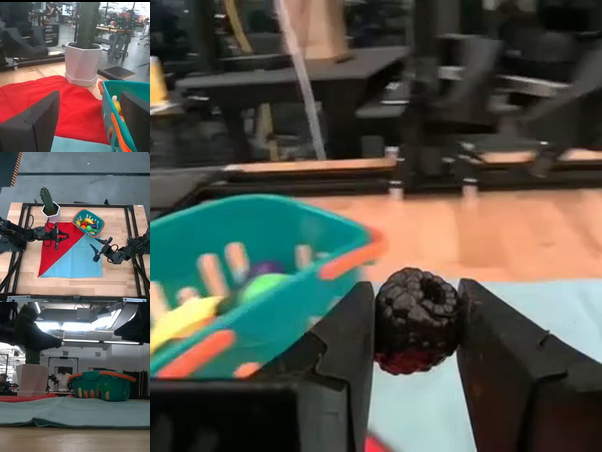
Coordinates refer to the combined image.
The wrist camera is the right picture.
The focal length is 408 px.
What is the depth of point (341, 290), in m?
0.286
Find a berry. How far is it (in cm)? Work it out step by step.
Location: (415, 319)
Endpoints: (418, 269), (418, 372)
Size in pixels = 372 - 269 = 103 px
Actual size ≈ 2.4 cm
Distance from the camera = focal length × actual size / size in pixels = 408 × 2.4 / 103 = 9.5 cm
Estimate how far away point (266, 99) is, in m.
0.928
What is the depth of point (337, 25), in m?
1.087
